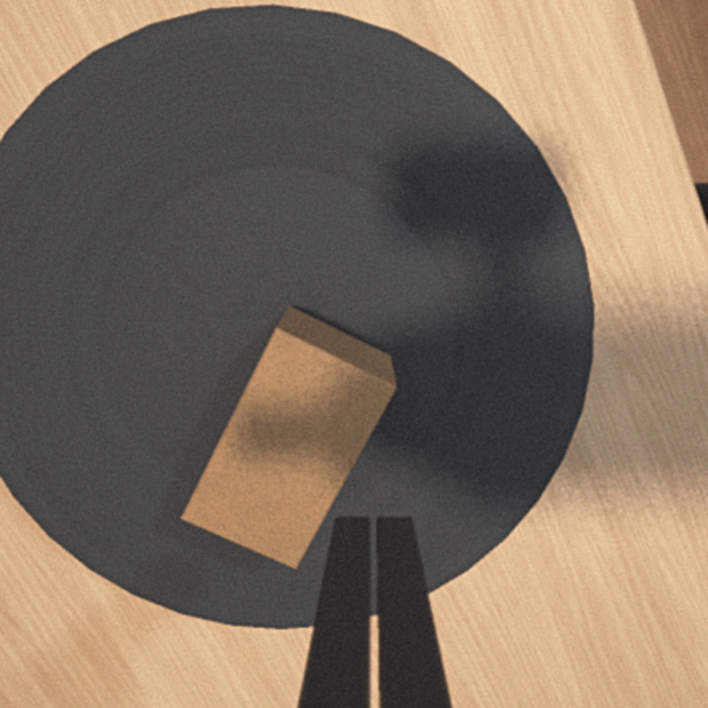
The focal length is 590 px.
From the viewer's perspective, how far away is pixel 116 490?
0.23 m

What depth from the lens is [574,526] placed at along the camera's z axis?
240 millimetres

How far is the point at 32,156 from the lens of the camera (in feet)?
0.62

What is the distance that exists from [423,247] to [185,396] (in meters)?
0.10

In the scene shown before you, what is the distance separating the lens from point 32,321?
0.21 metres

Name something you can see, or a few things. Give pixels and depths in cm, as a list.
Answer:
- plate [233, 226]: 20.5 cm
- box [292, 438]: 18.5 cm

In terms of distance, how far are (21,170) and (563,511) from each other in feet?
0.77

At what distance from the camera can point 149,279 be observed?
0.21 m

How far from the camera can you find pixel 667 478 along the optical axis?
23.4cm

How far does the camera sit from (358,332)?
215 millimetres

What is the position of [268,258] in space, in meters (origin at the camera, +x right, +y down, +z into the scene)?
(-0.030, -0.034, 0.208)

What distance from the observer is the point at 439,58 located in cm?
18.0

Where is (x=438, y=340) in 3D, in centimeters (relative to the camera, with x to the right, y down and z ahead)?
(3.1, -0.5, 21.5)
